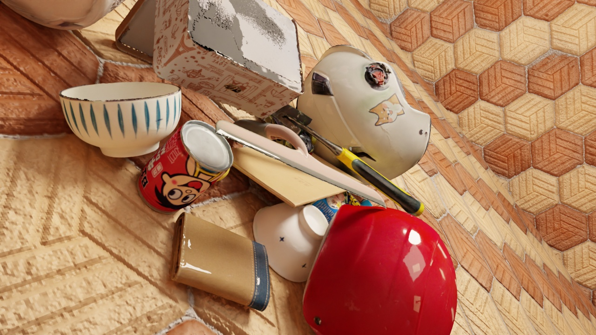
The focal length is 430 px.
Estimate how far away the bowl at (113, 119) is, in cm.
45.0
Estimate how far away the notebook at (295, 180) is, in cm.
65.4
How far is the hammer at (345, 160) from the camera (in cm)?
66.6
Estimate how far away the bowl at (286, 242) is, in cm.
58.4
